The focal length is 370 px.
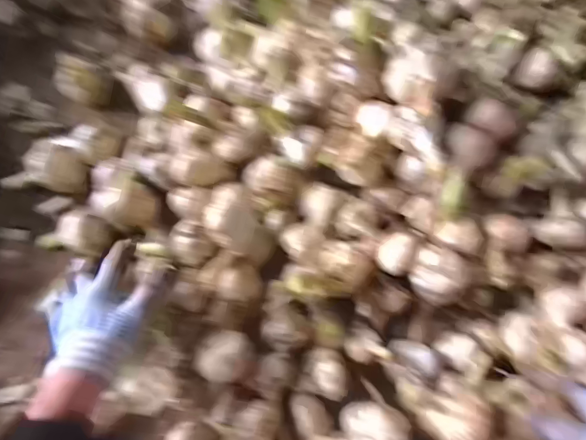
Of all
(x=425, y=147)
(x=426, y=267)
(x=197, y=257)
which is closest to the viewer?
(x=425, y=147)

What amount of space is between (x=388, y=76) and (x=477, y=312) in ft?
1.01

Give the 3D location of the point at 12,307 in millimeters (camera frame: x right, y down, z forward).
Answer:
(-349, 109, 486)

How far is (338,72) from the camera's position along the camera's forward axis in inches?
15.57

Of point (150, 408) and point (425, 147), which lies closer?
point (425, 147)

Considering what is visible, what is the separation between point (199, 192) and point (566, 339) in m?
0.44

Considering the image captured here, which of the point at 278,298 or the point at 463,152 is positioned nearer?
the point at 463,152

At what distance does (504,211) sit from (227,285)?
323 mm

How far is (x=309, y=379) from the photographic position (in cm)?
41.2

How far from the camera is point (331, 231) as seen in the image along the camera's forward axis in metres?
0.44

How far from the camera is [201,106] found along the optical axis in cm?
49.0

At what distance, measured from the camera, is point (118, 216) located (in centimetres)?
47.0

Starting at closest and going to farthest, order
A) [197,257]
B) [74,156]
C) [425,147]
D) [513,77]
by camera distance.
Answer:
[425,147] → [197,257] → [74,156] → [513,77]

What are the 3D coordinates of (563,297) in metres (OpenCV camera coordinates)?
(0.289, 0.082, 0.386)

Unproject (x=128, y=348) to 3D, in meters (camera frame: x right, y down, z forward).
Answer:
(-0.150, 0.117, 0.350)

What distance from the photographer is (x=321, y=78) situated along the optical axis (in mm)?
416

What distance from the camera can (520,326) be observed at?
1.359 ft

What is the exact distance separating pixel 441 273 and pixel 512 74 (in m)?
0.39

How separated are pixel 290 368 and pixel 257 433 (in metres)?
0.07

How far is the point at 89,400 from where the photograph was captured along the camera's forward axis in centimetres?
31.2

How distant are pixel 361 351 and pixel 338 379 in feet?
0.14

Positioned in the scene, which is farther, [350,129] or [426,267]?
[350,129]

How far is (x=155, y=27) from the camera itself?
57.0 cm
